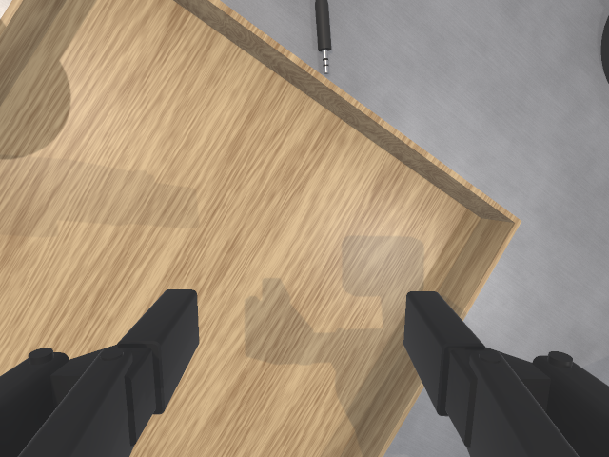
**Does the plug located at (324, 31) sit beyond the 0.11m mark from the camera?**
Yes

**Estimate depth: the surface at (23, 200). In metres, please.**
It's 0.228m away.

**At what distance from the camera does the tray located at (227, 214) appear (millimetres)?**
That's 253mm.

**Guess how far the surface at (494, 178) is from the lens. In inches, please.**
I'd estimate 11.6in.

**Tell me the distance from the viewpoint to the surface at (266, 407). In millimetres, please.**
The surface at (266, 407) sits about 273mm away.

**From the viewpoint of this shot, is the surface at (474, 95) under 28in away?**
Yes

